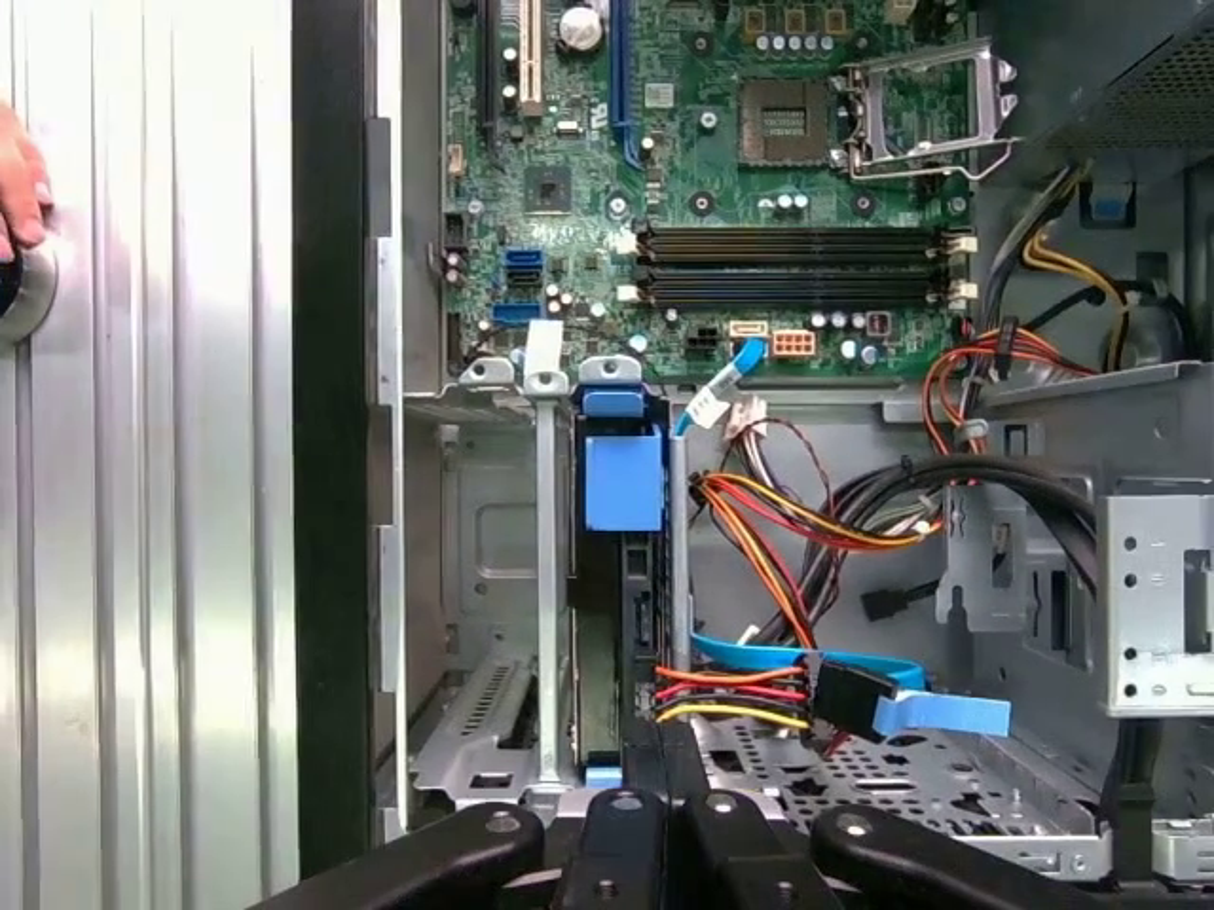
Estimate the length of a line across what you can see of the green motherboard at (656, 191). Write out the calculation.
Real span ~ 24.4 cm
Endpoints: (446, 191), (968, 191)
Span in the image = 968 - 446 = 522 px
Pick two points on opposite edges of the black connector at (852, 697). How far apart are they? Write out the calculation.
Real span ~ 1.5 cm
Endpoints: (843, 731), (861, 669)
Span in the image = sqrt((861 - 843)**2 + (731 - 669)**2) = 65 px
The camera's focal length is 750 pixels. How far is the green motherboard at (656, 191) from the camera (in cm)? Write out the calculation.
Depth = focal length * real span / span in the image = 750 * 24.4 / 522 = 35.1 cm
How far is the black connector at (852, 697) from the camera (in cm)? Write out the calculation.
Depth = focal length * real span / span in the image = 750 * 1.5 / 65 = 17.3 cm
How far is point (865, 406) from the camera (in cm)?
35.9
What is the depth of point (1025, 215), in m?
0.358
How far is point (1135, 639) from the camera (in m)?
0.203
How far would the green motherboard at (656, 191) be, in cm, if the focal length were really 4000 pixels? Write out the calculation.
Depth = focal length * real span / span in the image = 4000 * 24.4 / 522 = 187.0 cm
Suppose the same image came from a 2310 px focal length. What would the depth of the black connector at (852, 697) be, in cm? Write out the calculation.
Depth = focal length * real span / span in the image = 2310 * 1.5 / 65 = 53.3 cm
